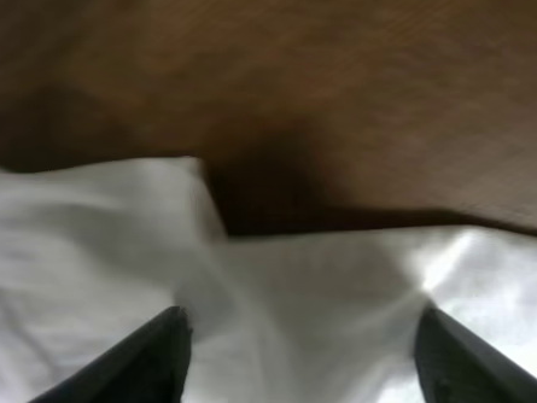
**Question:** Is the white cloth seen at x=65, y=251 less than 11 cm from where the fingers end? Reply YES or NO.
**Answer:** YES

